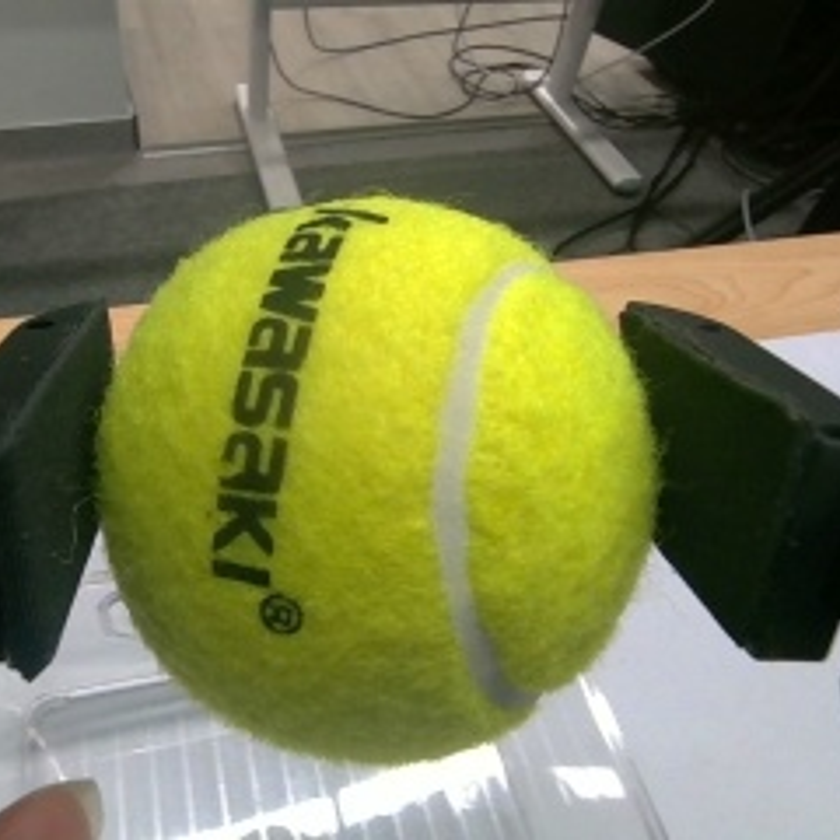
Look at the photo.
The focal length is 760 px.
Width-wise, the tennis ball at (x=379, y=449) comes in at 65 millimetres.
